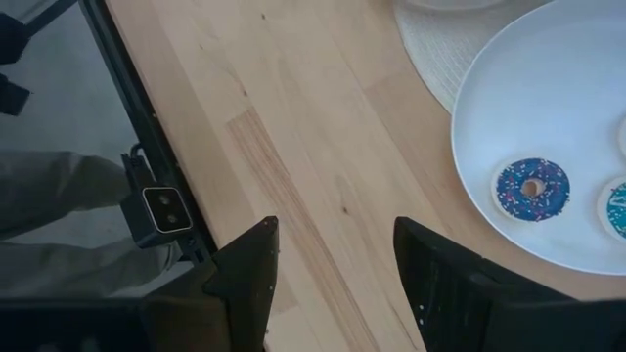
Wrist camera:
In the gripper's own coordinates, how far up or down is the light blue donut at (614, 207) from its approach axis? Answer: Down 1.6 inches.
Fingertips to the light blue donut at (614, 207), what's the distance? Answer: Around 8.7 inches.
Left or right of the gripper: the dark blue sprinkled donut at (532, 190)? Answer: Right.
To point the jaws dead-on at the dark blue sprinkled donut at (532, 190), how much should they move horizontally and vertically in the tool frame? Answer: Right 5.8 inches and down 1.3 inches.
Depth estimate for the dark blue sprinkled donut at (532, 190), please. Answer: Around 8.9 inches.
